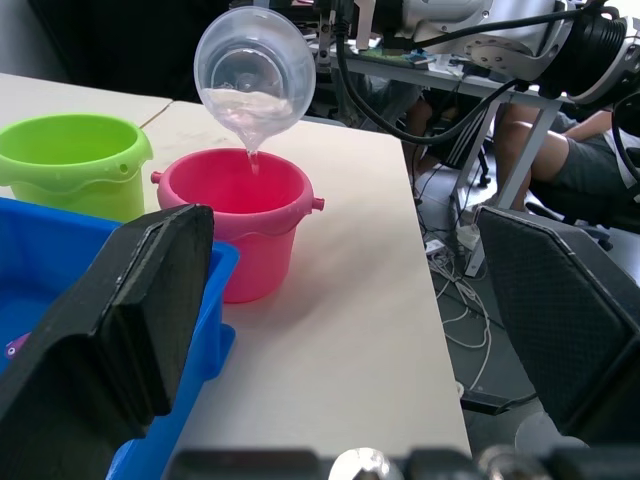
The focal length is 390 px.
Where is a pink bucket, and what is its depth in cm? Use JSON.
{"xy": [261, 219], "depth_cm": 25.8}
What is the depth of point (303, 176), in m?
0.30
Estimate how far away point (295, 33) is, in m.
0.27
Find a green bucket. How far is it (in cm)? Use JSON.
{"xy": [50, 152], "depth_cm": 34.5}
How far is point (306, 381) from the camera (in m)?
0.27
